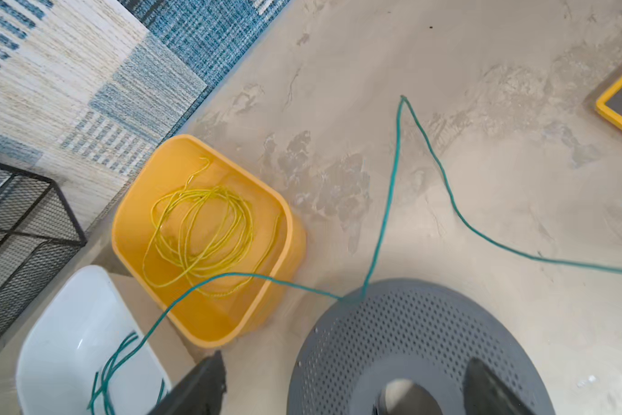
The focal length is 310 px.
Prompt: Taking the yellow bin at (212, 319) as reference, does the grey spool at (412, 334) lie to the right or left of it in the picture?
Response: Right

Prompt: Moving the gripper 24 centimetres ahead, are its fingertips left short of the grey spool at (412, 334)?
Response: No

Prompt: Picture the gripper moving 10 centimetres forward the way it points: would its fingertips end up short of the yellow bin at (212, 319)?
Response: Yes

